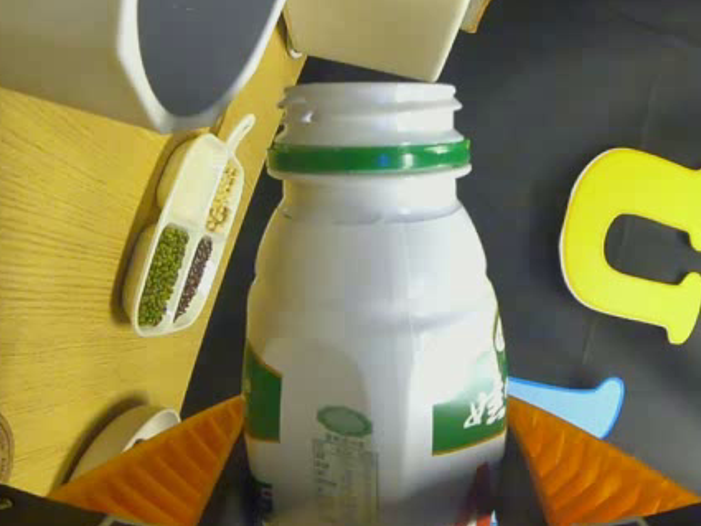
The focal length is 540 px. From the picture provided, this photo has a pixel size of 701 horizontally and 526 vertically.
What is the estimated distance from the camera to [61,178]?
0.788 ft

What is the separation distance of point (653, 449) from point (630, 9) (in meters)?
0.853

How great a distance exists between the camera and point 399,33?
40.3 cm

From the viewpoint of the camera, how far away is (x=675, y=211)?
2.435ft

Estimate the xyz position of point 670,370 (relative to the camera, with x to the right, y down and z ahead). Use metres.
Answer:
(0.516, 0.222, 0.766)

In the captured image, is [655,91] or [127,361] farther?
[655,91]

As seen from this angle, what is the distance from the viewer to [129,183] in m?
0.310

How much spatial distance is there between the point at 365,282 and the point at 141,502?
70 millimetres

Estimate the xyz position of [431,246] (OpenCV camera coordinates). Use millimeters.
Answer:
(15, -3, 97)

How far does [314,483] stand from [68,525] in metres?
0.052

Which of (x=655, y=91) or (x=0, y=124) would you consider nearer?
(x=0, y=124)

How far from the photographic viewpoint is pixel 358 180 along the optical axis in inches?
3.69

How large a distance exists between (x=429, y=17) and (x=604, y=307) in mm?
590

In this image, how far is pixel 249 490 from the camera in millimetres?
120

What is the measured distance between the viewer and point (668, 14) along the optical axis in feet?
2.274

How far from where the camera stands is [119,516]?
0.089 metres

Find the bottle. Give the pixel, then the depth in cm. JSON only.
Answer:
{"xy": [371, 363], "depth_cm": 9.5}

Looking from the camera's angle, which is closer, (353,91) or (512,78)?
(353,91)
